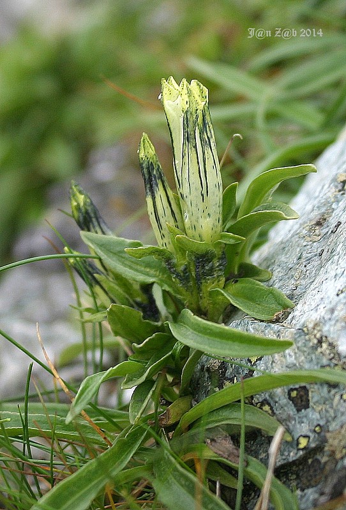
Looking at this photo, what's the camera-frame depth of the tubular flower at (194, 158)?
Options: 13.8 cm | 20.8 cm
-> 20.8 cm
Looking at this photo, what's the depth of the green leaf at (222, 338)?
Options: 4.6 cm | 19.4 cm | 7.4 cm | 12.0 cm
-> 19.4 cm
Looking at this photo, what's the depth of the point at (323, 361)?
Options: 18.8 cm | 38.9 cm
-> 18.8 cm
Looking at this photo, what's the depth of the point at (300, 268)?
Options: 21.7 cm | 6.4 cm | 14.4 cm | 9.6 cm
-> 21.7 cm
